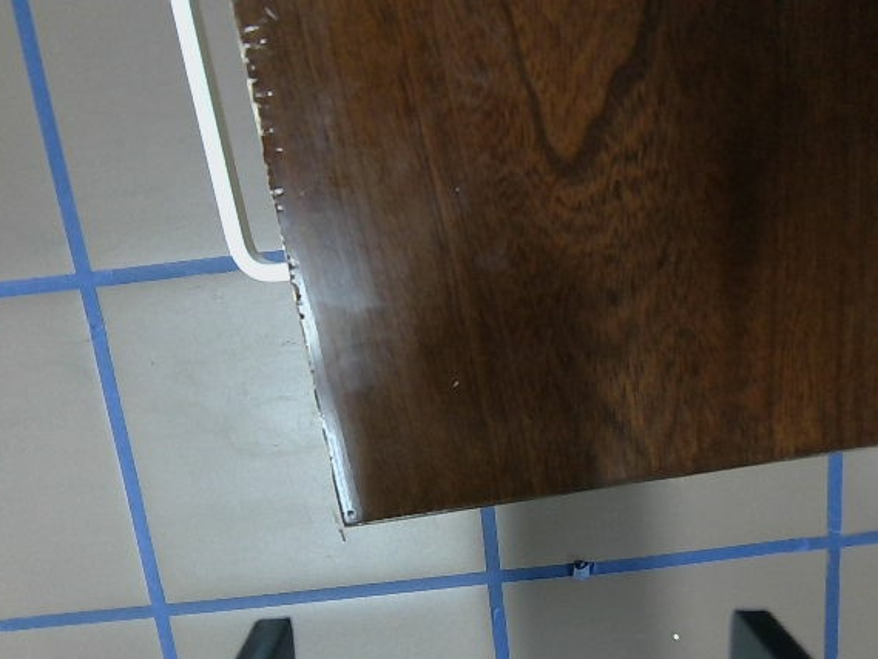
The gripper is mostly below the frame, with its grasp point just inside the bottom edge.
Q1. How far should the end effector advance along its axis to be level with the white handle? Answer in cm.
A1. 14.6 centimetres

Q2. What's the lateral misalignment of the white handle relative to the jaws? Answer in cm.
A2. 9.7 centimetres to the left

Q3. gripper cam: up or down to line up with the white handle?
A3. up

